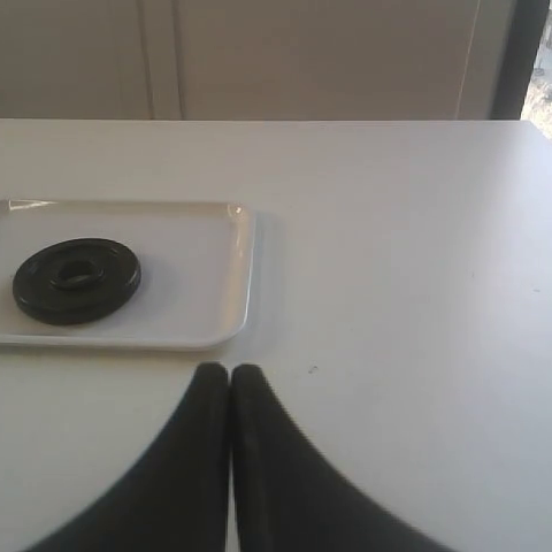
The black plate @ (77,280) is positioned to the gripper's left.
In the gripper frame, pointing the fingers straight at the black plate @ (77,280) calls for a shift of 110 millimeters to the left and 98 millimeters down.
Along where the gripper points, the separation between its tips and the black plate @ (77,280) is 296 millimeters.
